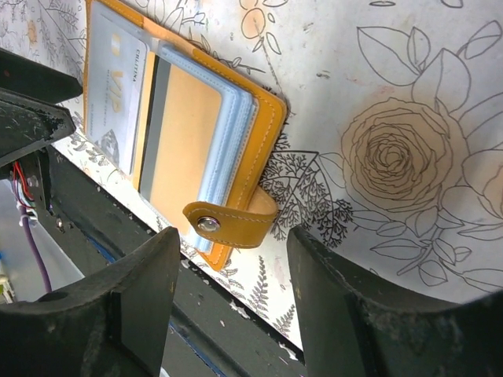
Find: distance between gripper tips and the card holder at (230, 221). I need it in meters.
0.010 meters

